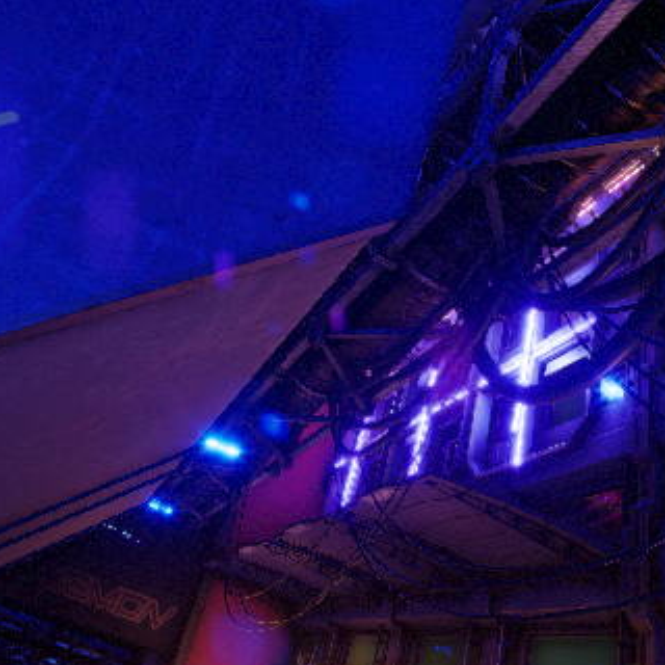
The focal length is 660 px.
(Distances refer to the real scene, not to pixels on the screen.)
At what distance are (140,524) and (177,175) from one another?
2940cm

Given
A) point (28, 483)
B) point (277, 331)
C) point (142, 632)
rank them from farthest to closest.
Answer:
point (142, 632)
point (28, 483)
point (277, 331)

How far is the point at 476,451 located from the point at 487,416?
1201 millimetres

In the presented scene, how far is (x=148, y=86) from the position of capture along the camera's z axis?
3.60m

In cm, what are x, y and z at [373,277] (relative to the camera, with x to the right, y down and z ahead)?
(57, -86, 1006)

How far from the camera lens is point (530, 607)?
15.1m

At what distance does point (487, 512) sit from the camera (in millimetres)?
12756

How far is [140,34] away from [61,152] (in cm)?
100

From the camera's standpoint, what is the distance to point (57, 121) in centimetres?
329

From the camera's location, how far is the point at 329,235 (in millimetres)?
3681

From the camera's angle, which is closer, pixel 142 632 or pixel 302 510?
pixel 142 632

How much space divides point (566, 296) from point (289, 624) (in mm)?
25656

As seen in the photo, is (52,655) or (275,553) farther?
(52,655)

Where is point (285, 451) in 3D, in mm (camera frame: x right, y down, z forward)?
(-1352, 3222, 18393)

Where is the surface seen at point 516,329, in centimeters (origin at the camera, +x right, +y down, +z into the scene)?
(583, -17, 2189)

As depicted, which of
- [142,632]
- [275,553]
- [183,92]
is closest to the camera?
[183,92]

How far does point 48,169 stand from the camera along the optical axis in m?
3.17

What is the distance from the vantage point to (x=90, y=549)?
28.8 meters

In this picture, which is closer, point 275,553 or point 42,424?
point 42,424

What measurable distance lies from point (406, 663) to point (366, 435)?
9739 mm

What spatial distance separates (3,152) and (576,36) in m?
5.26

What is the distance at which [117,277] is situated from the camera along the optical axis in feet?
10.2

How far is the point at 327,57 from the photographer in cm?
425
